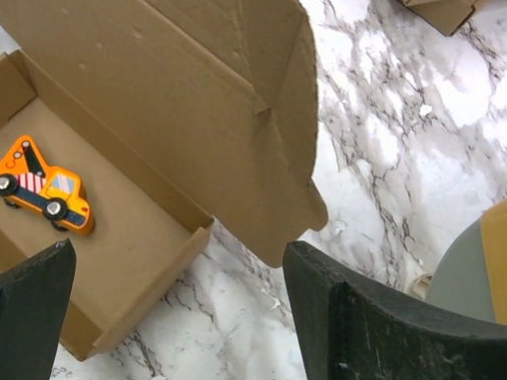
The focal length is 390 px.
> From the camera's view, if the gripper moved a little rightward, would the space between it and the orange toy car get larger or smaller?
larger
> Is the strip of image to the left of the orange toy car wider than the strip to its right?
no
